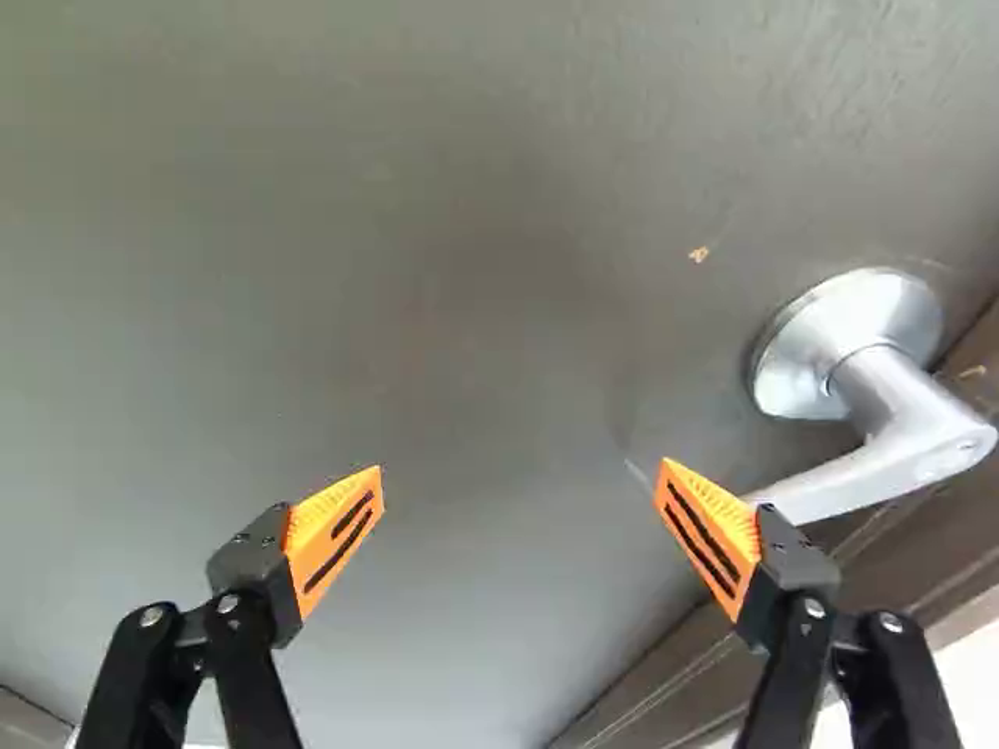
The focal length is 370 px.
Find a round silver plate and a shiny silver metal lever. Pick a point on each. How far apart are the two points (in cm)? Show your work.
Round silver plate: at (865, 308), depth ≈ 16.4 cm
Shiny silver metal lever: at (845, 351), depth ≈ 17.1 cm
Gap in the image plane ≈ 1.9 cm
Depth gap = 17.1 - 16.4 = 0.7 cm
Total distance = √(gap in the image plane² + depth gap²) = √(1.9² + 0.7²) = 2.0 cm
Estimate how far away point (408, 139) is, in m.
0.137
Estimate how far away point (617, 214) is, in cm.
15.2
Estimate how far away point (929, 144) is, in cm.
13.7
